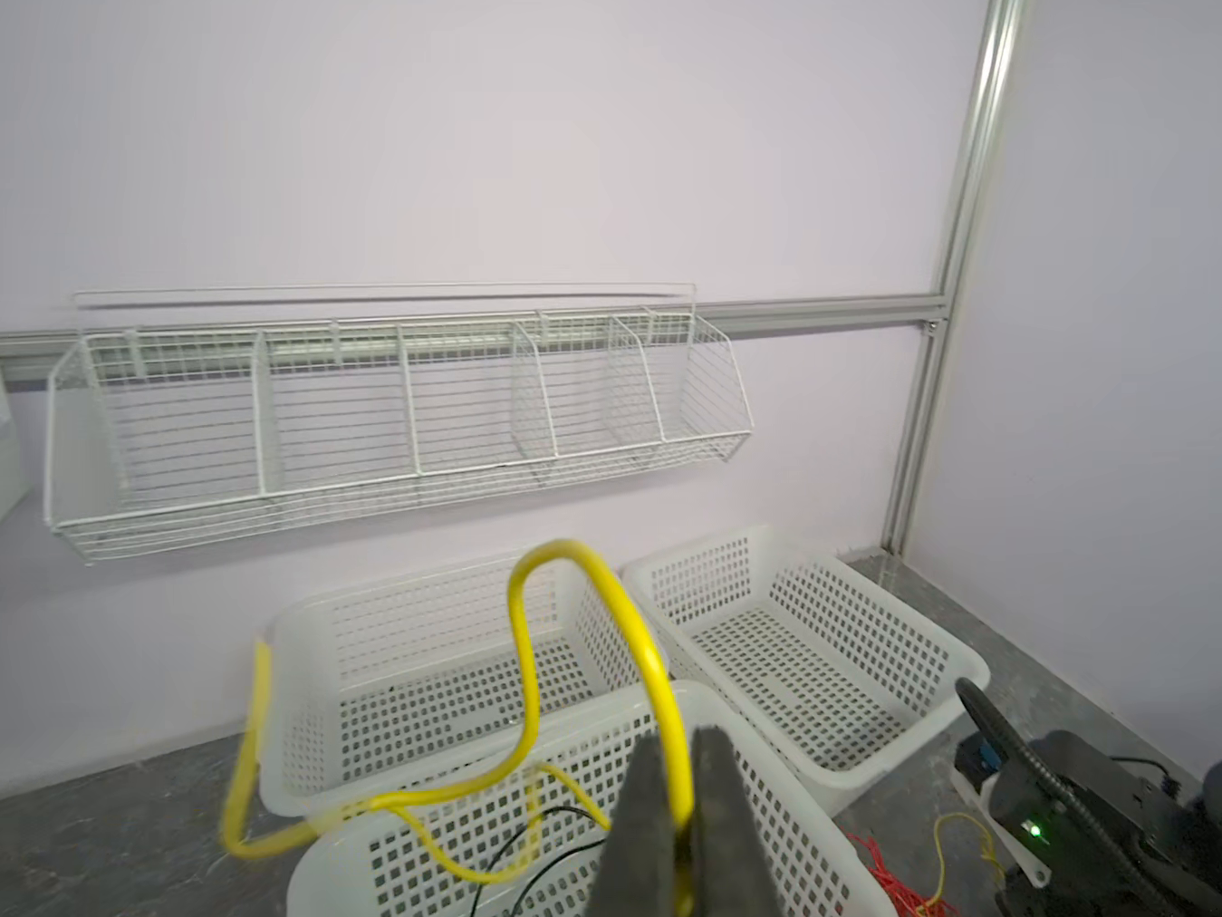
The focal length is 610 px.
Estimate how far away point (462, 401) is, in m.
0.66
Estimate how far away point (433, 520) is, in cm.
69.8
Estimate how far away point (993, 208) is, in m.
0.87
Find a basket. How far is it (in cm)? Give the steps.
Position in the image: (835, 668)
Edges: (692, 544), (919, 748)
Span in the image = √((919 - 692)² + (748 - 544)²) = 305 px
Real span ≈ 35.0 cm
Distance = focal length × real span / span in the image = 610 × 35.0 / 305 = 70.0 cm
